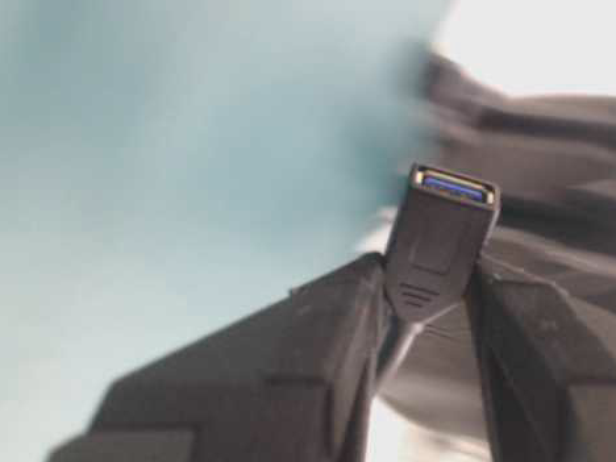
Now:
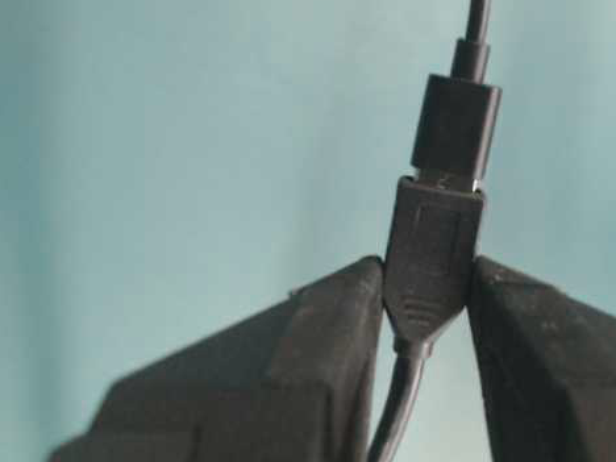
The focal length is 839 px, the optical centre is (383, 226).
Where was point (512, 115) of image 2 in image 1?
out of view
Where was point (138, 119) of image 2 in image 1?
out of view
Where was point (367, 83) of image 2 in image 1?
out of view
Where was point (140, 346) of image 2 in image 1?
out of view
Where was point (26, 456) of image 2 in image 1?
out of view
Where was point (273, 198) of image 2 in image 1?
out of view
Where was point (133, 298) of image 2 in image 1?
out of view
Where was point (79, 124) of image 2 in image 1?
out of view
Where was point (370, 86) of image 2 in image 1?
out of view
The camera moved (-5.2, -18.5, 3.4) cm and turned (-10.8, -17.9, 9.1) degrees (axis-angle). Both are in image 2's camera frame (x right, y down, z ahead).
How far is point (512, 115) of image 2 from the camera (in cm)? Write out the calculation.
Same point in image 1: out of view, so can't triangulate
Depth ~ 29.5 cm
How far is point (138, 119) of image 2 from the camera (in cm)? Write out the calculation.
Same point in image 1: out of view, so can't triangulate
Depth ~ 21.6 cm
